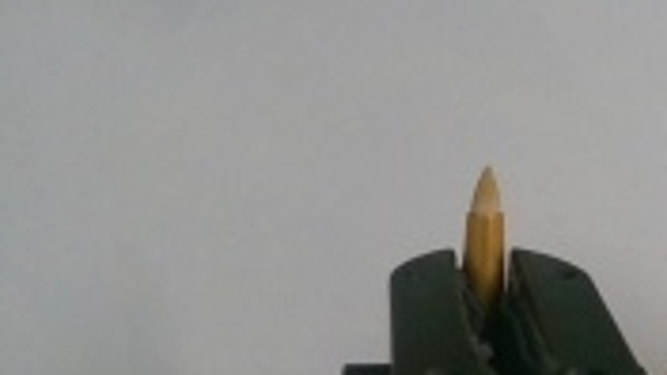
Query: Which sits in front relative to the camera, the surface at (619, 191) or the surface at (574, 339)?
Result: the surface at (574, 339)
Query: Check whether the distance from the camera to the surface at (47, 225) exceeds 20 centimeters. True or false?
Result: true
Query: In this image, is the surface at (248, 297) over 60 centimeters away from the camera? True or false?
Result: false
